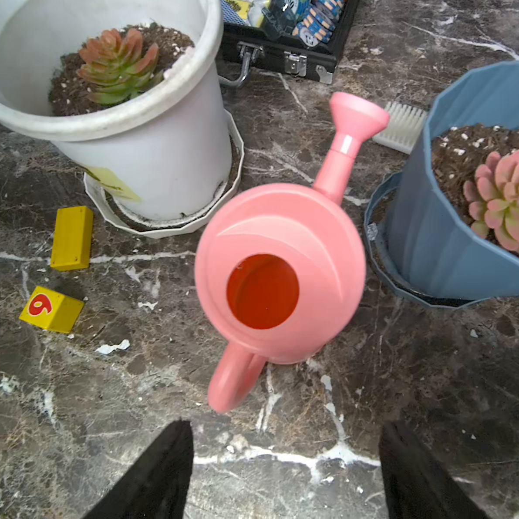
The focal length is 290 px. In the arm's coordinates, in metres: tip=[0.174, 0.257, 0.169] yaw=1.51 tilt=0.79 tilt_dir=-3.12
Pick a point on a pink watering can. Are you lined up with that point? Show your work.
Pink watering can: at (279, 250)
Going straight down, the gripper lands at: (297, 395)
Offset right in the image ≈ -0.005 m
Offset up in the image ≈ 0.074 m
Image right, in the arm's axes = (cos(yaw), sin(yaw)) = (cos(1.51), sin(1.51)) = (0.061, 0.998)
Image up, in the arm's axes = (-sin(yaw), cos(yaw)) = (-0.998, 0.061)
Move = offset right * image right + offset up * image up = -0.005 * (0.061, 0.998) + 0.074 * (-0.998, 0.061) = (-0.074, 0.000) m
New position = tip + move = (0.174, 0.257) + (-0.074, 0.000) = (0.100, 0.257) m
Distance to move = sqrt((-0.074)^2 + 0.000^2) = 0.074 m
Lined up (within 0.02 m)? 0.074 >= 0.02, so no
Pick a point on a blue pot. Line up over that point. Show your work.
Blue pot: at (433, 240)
Going straight down, the gripper lands at: (297, 395)
Offset right in the image ≈ 0.088 m
Offset up in the image ≈ 0.090 m
Image right, in the arm's axes = (cos(yaw), sin(yaw)) = (cos(1.51), sin(1.51)) = (0.061, 0.998)
Image up, in the arm's axes = (-sin(yaw), cos(yaw)) = (-0.998, 0.061)
Move = offset right * image right + offset up * image up = 0.088 * (0.061, 0.998) + 0.090 * (-0.998, 0.061) = (-0.084, 0.093) m
New position = tip + move = (0.174, 0.257) + (-0.084, 0.093) = (0.090, 0.350) m
Distance to move = sqrt((-0.084)^2 + 0.093^2) = 0.125 m
Already lined up (within 0.02 m)? 0.125 >= 0.02, so no
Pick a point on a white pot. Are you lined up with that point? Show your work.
White pot: at (162, 169)
Going straight down, the gripper lands at: (297, 395)
Offset right in the image ≈ -0.100 m
Offset up in the image ≈ 0.153 m
Image right, in the arm's axes = (cos(yaw), sin(yaw)) = (cos(1.51), sin(1.51)) = (0.061, 0.998)
Image up, in the arm's axes = (-sin(yaw), cos(yaw)) = (-0.998, 0.061)
Move = offset right * image right + offset up * image up = -0.100 * (0.061, 0.998) + 0.153 * (-0.998, 0.061) = (-0.159, -0.090) m
New position = tip + move = (0.174, 0.257) + (-0.159, -0.090) = (0.015, 0.167) m
Distance to move = sqrt((-0.159)^2 + (-0.090)^2) = 0.183 m
Lined up (within 0.02 m)? 0.183 >= 0.02, so no
